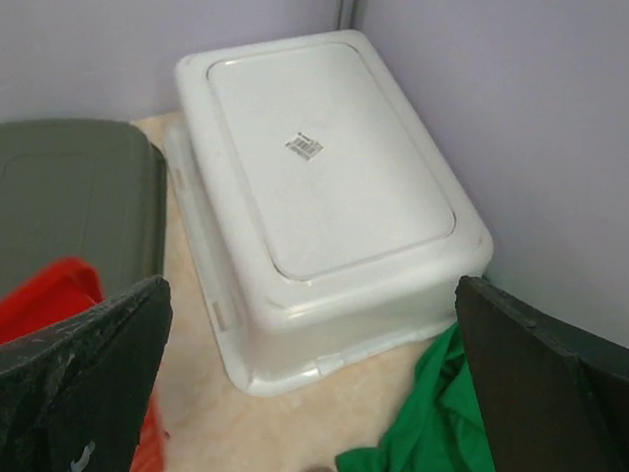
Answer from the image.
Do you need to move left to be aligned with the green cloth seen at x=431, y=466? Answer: No
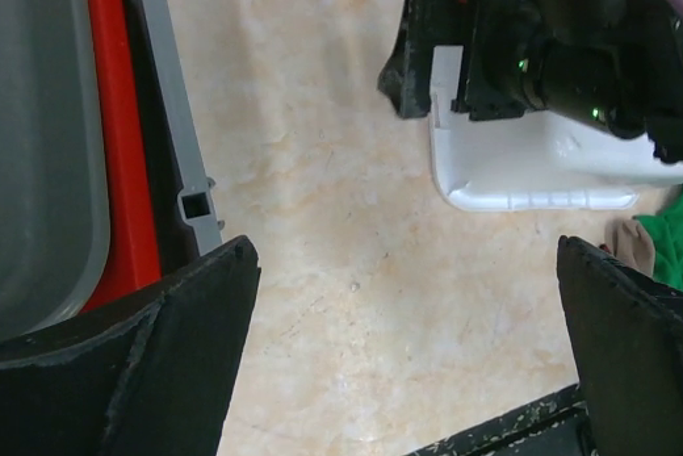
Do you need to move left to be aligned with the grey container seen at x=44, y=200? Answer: Yes
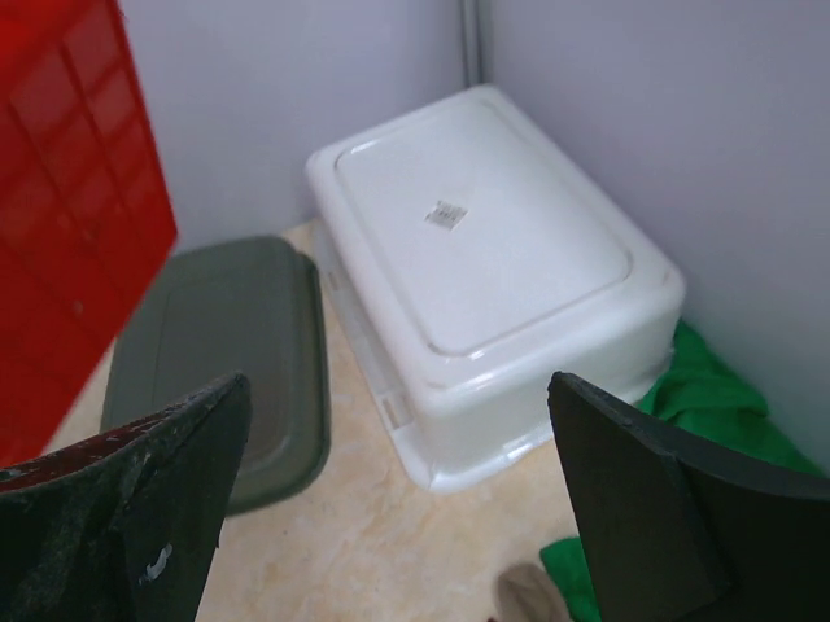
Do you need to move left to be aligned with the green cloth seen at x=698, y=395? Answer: No
